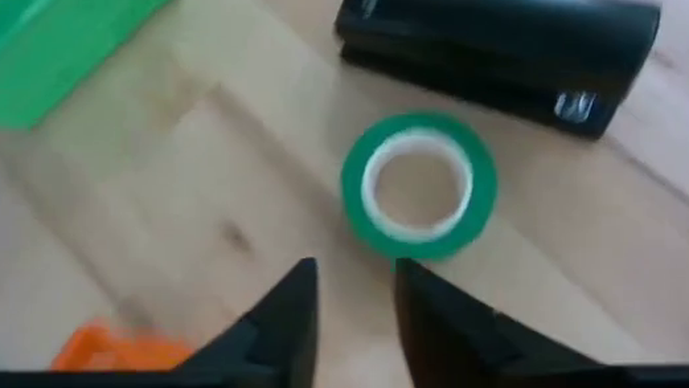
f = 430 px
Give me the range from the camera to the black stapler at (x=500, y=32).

about 6.2 in

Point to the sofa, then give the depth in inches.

no sofa in this image

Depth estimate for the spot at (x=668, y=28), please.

about 7.5 in

